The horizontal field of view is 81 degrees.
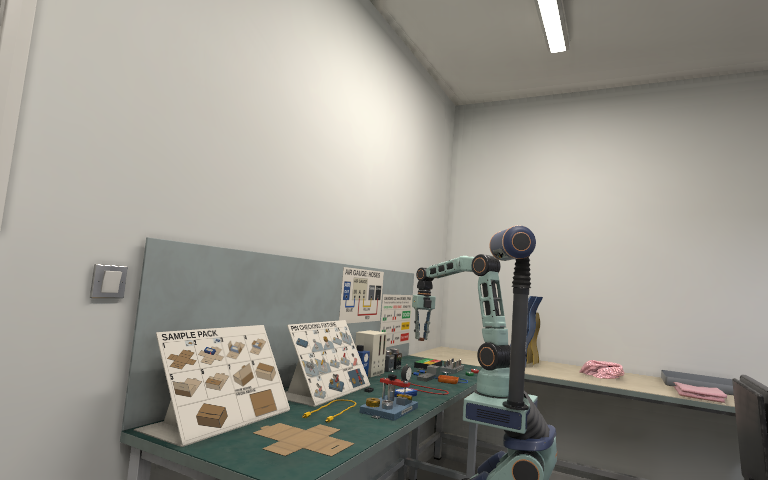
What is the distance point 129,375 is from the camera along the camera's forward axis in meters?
1.212

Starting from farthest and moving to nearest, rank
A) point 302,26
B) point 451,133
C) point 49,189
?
point 451,133, point 302,26, point 49,189

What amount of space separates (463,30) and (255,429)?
2.294 meters

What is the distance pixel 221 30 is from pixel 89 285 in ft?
2.963

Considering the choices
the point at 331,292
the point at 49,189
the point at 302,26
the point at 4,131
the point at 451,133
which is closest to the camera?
the point at 4,131

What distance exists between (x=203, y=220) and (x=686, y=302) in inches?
110.38

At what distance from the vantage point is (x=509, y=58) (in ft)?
9.244

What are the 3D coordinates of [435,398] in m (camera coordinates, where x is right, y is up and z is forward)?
(0.207, -0.637, 1.808)

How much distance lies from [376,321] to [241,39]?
1.522 metres

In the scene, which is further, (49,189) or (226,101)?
(226,101)

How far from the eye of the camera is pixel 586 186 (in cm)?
309.8

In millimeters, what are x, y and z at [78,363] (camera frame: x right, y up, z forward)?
(-757, -306, 1115)

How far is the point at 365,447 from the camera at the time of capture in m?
1.216

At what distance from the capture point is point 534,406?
64.65 inches

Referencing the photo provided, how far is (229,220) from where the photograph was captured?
153.7cm

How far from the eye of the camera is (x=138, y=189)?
4.076 ft

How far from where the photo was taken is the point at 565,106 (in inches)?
126.95

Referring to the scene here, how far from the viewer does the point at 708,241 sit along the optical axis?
9.011ft

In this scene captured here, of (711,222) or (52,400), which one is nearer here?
(52,400)

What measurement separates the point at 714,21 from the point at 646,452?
2.464m

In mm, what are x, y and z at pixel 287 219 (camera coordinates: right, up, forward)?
(-388, 82, 1808)

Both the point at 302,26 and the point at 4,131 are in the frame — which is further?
the point at 302,26

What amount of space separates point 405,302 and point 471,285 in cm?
79.0
